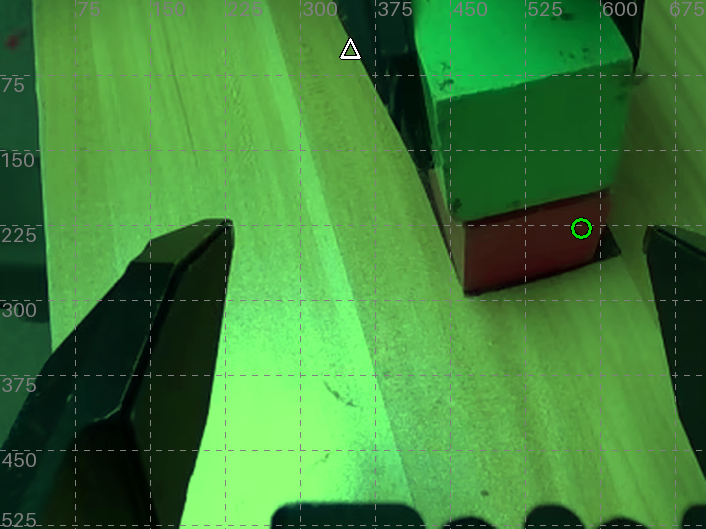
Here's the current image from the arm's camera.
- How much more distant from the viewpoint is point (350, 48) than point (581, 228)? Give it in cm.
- 7.0 cm
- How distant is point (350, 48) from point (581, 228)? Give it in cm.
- 11.6 cm
